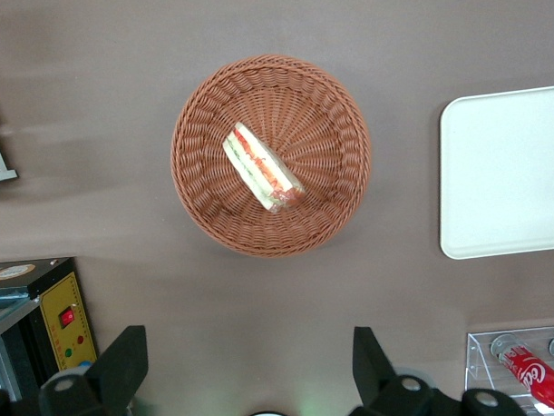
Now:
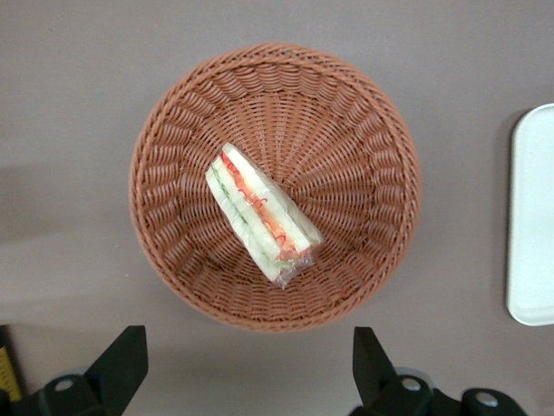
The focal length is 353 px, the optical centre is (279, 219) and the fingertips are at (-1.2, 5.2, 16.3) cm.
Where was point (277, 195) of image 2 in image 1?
[272, 156]
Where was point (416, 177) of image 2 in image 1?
[367, 146]
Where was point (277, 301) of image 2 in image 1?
[272, 236]
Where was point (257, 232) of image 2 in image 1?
[258, 180]
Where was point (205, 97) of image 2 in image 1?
[223, 90]
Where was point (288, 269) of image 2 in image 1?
[279, 202]
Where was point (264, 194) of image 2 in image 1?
[263, 155]
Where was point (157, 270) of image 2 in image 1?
[188, 211]
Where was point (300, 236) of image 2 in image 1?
[287, 182]
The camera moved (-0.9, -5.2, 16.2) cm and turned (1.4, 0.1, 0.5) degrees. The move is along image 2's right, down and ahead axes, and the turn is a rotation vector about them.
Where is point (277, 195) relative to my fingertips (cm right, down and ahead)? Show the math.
In image 1: (272, 156)
Lens distortion: small
Corrected for the turn = (272, 156) rotated by (-1.4, -0.1, -0.5) degrees = (271, 165)
Parallax in y = 165 − 195 = -30 px
Pixels from centre = 165 − 219 = -54 px
Depth = (focal length × move down − pixels from centre × move ahead) / parallax = (353 × (-5.2) − (-54) × 16.2) / (-30) = (-1835.6 − (-874.8)) / (-30) = -960.8 / (-30) = 32.0 cm
Right of the camera = (x − centre x) × depth / focal length = (277 − 279) × 32.0 / 353 = -0.2 cm
Down from the camera = (y − centre y) × depth / focal length = (195 − 219) × 32.0 / 353 = -2.2 cm
Offset = (right, down, depth) − fingertips = (-0.2, -2.2, 32.0) − (-1.2, 5.2, 16.3) = (1.0, -7.4, 15.7) cm
Between the fingers? no
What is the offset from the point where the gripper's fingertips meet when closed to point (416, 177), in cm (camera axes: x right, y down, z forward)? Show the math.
In image 1: (367, 146)
Lens distortion: small
Corrected for the turn = (367, 146) rotated by (-1.4, -0.1, -0.5) degrees = (365, 154)
Parallax in x = 365 − 416 = -51 px
Pixels from centre = 365 − 279 = 86 px
Depth = (focal length × move right − pixels from centre × move ahead) / parallax = (353 × (-0.9) − 86 × 16.2) / (-51) = (-317.7 − 1393.2) / (-51) = -1710.9 / (-51) = 33.5 cm
Right of the camera = (x − centre x) × depth / focal length = (416 − 279) × 33.5 / 353 = 13.0 cm
Down from the camera = (y − centre y) × depth / focal length = (177 − 219) × 33.5 / 353 = -4.0 cm
Offset = (right, down, depth) − fingertips = (13.0, -4.0, 33.5) − (-1.2, 5.2, 16.3) = (14.2, -9.2, 17.2) cm
Between the fingers? no
